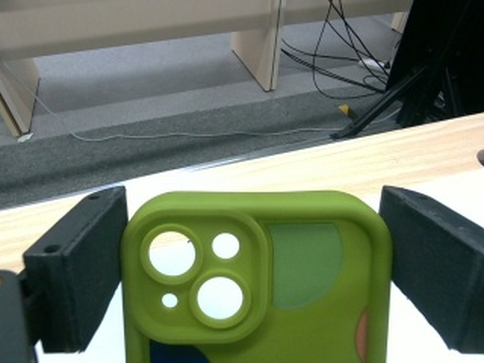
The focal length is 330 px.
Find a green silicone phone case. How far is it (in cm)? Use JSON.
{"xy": [254, 268], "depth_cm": 8.8}
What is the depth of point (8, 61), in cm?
125.5
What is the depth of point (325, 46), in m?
2.037
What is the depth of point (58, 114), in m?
1.565
